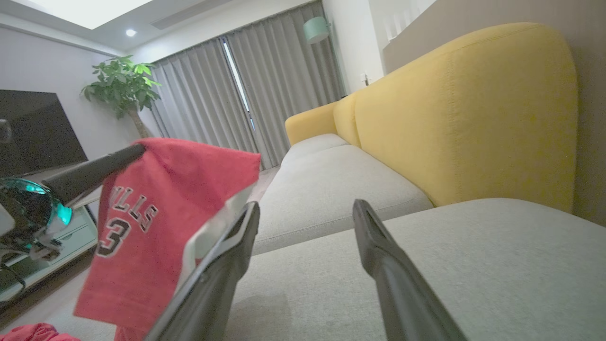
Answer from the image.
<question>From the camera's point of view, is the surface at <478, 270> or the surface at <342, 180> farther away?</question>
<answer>the surface at <342, 180></answer>
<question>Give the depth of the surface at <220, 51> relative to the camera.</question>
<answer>about 333.0 cm</answer>
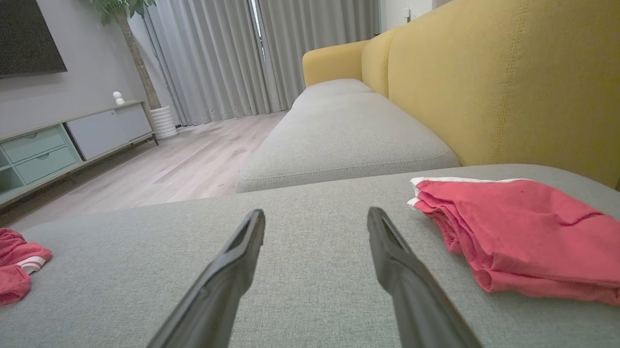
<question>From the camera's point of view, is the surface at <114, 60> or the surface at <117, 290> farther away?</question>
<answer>the surface at <114, 60></answer>
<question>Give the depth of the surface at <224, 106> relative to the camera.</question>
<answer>about 370.3 cm</answer>
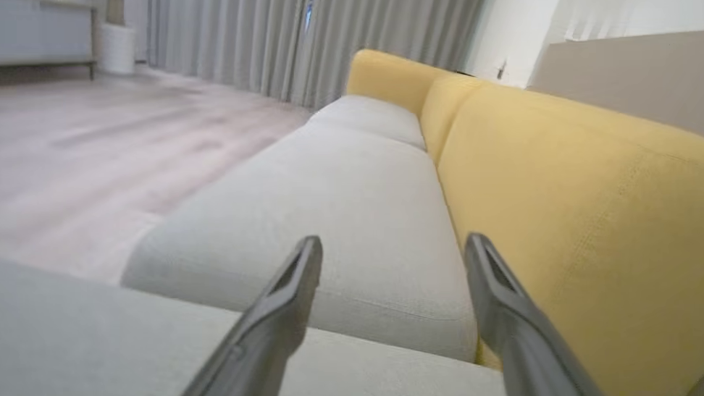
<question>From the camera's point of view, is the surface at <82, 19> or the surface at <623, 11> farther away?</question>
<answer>the surface at <82, 19></answer>
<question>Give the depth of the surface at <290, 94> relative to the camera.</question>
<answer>about 355.8 cm</answer>
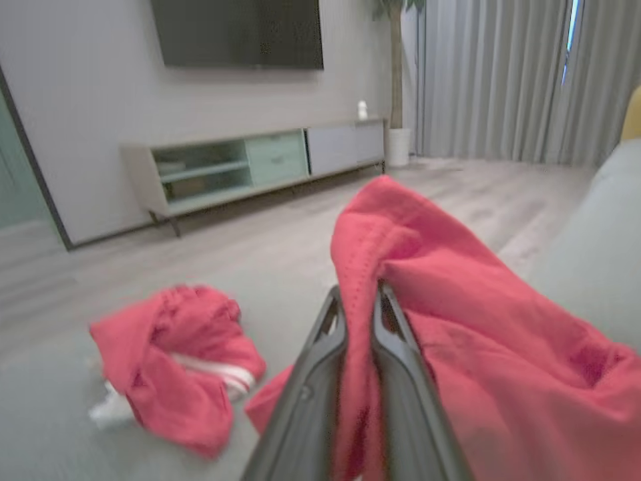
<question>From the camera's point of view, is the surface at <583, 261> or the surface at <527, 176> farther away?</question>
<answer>the surface at <527, 176></answer>
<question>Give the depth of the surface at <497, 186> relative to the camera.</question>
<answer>about 232.7 cm</answer>
